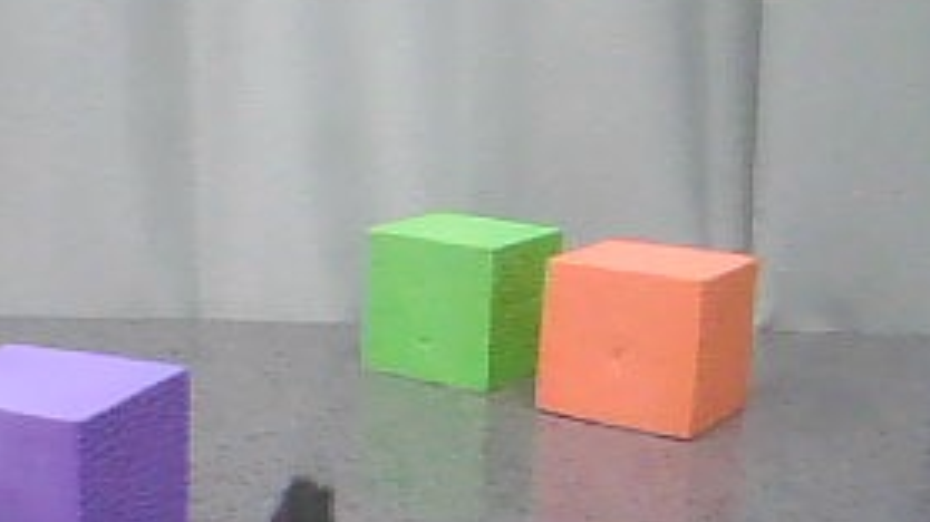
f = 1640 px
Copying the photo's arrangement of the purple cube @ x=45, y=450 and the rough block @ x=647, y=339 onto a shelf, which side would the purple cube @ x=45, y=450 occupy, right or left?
Left.
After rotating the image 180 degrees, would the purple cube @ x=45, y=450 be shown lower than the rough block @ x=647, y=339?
No.
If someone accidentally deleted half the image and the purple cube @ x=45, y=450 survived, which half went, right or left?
Right.
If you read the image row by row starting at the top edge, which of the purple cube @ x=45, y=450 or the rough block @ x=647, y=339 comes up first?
The rough block.
